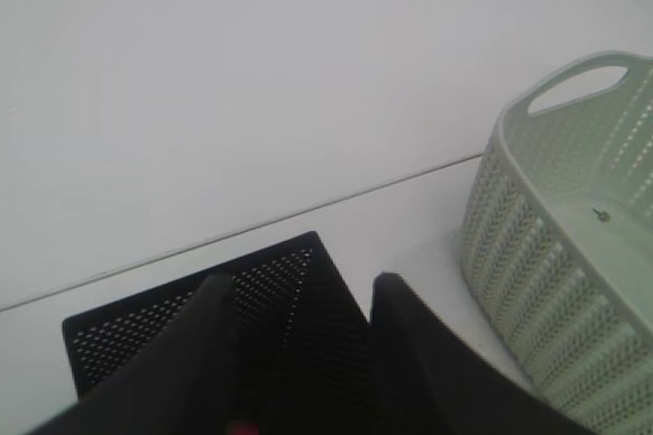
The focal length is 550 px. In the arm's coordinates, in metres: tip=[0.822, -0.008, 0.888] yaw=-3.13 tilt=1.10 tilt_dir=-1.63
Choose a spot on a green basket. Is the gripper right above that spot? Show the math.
Green basket: pixel (557, 260)
Where the gripper would land: below the picture
Gap right in the picture ≈ 0.102 m
Gap up in the picture ≈ 0.056 m
Picture right, in the arm's axes = (cos(yaw), sin(yaw)) = (cos(-3.13), sin(-3.13)) = (-1.000, -0.012)
Picture up, in the arm's axes = (-sin(yaw), cos(yaw)) = (0.012, -1.000)
Move = gap right * picture right + gap up * picture up = 0.102 * (-1.000, -0.012) + 0.056 * (0.012, -1.000) = (-0.101, -0.057) m
Goal = tip + move = (0.822, -0.008) + (-0.101, -0.057) = (0.721, -0.065) m
Distance to move = sqrt((-0.101)^2 + (-0.057)^2) = 0.116 m
Lined up (within 0.02 m)? 0.116 >= 0.02, so no
